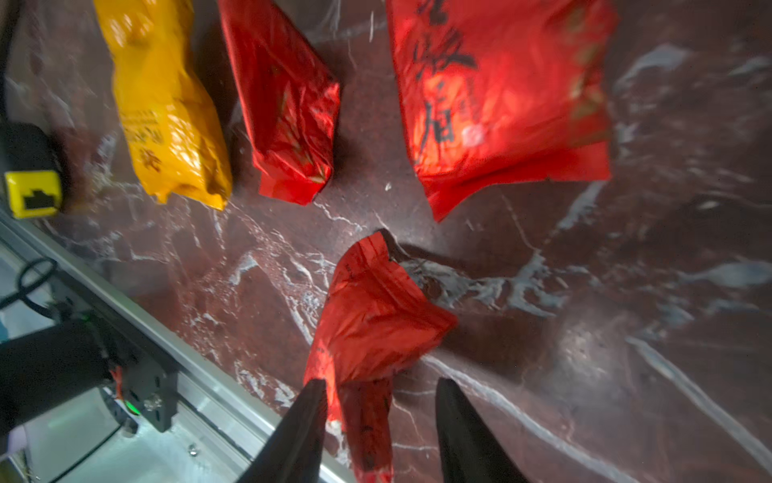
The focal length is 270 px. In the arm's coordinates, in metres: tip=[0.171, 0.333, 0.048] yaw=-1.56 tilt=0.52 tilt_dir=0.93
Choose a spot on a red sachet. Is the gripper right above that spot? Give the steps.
Red sachet: at (376, 317)
Spot straight below the gripper: (414, 339)
Offset right in the image: about -0.003 m
Offset up in the image: about 0.025 m
Image right, in the arm's axes = (cos(yaw), sin(yaw)) = (cos(-1.56), sin(-1.56)) = (0.011, -1.000)
Image up, in the arm's axes = (-sin(yaw), cos(yaw)) = (1.000, 0.011)
Move = offset right * image right + offset up * image up = -0.003 * (0.011, -1.000) + 0.025 * (1.000, 0.011) = (0.025, 0.003) m
Target = tip + move = (0.171, 0.333) + (0.025, 0.003) = (0.196, 0.336) m
Distance to move = sqrt(0.025^2 + 0.003^2) = 0.025 m
Lined up (within 0.02 m)? 0.025 >= 0.02, so no
